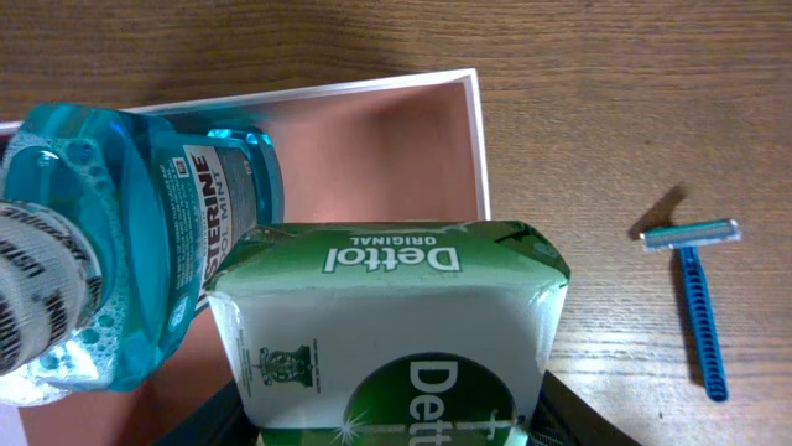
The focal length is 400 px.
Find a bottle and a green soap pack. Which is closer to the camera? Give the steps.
Bottle: pixel (136, 198), depth ≈ 9.9 cm
Green soap pack: pixel (386, 320), depth ≈ 5.8 cm
Depths: 5.8 < 9.9
Closer: green soap pack
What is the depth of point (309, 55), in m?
0.217
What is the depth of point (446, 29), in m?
0.216
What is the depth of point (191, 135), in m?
0.137
